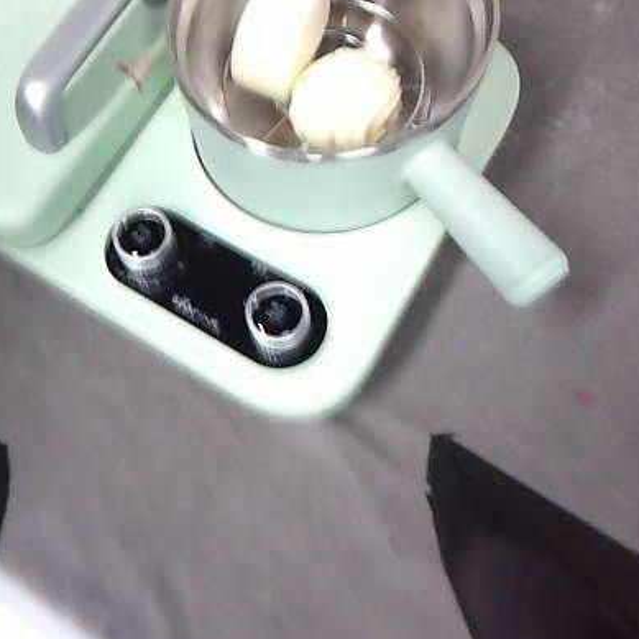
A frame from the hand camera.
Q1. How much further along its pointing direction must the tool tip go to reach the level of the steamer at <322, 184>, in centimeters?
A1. Estimated 24 centimeters.

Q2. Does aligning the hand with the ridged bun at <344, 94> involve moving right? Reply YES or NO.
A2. YES

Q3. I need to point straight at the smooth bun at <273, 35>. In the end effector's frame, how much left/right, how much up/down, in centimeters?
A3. The sideways and vertical offset from the gripper's axis to the smooth bun at <273, 35> is 3 centimeters to the right and 5 centimeters up.

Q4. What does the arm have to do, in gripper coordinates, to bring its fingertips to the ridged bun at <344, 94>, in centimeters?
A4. The gripper should go 6 centimeters to the right, 3 centimeters up and 26 centimeters forward.

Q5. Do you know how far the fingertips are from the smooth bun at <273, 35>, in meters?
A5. The smooth bun at <273, 35> is 0.29 meters away.

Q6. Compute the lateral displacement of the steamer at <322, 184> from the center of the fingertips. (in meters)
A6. 0.05 meters to the right, approximately.

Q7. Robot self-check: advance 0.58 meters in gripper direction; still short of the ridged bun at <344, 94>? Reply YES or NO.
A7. NO

